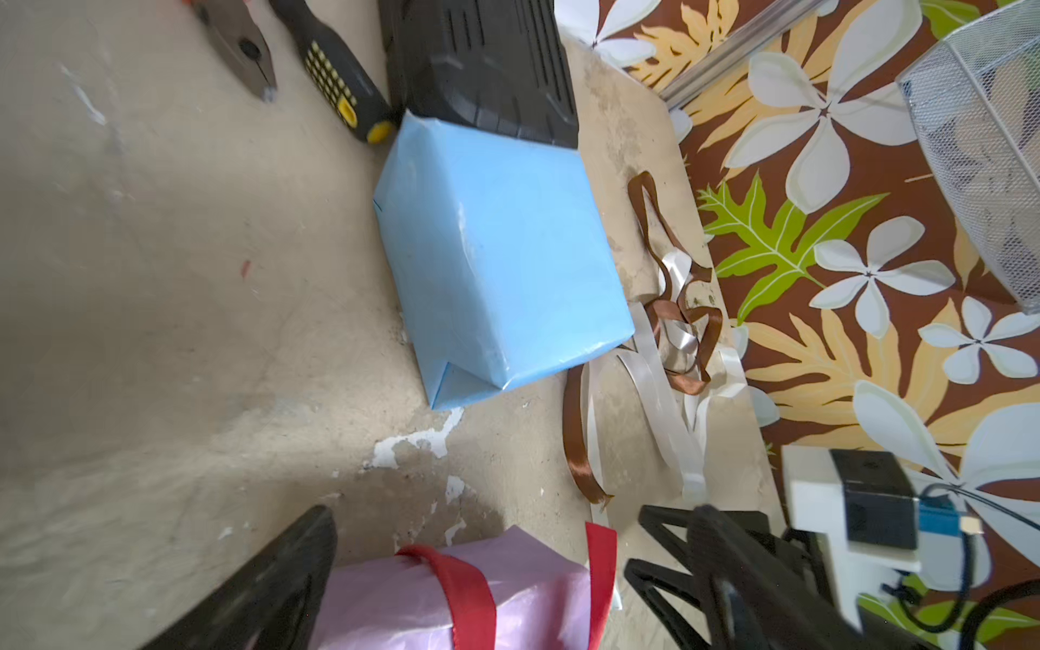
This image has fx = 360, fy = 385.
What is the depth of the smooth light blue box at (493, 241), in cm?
17.7
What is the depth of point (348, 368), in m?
0.203
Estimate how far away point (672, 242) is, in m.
0.517
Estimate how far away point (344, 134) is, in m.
0.233
